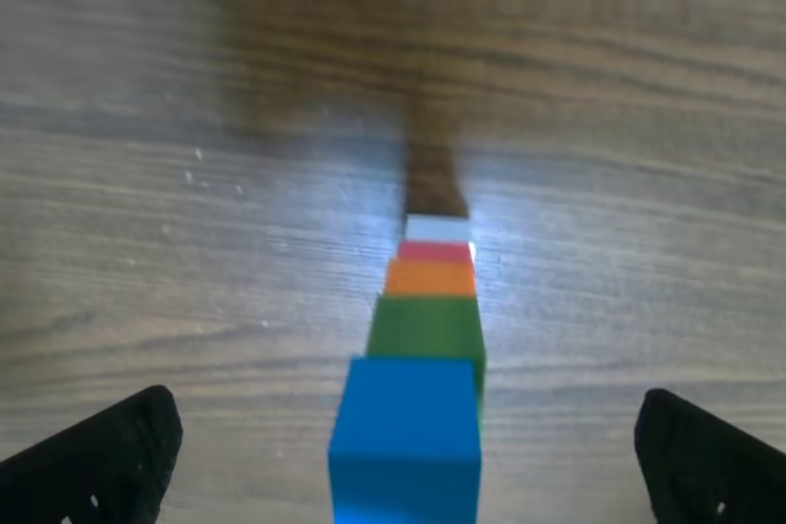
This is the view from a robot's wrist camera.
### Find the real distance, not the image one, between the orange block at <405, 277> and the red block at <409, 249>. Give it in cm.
2.6

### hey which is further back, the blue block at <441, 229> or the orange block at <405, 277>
blue block

